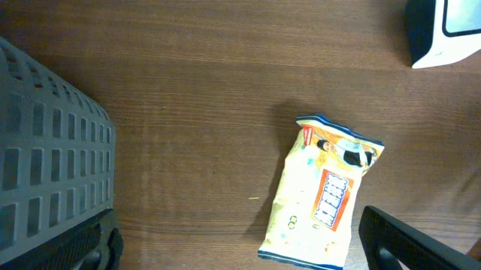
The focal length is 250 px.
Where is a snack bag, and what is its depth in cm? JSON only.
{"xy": [333, 154], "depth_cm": 33.8}
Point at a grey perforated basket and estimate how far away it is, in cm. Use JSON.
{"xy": [57, 127], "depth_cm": 20.2}
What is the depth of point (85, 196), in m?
0.255
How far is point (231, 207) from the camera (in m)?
0.371
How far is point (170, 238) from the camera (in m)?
0.361
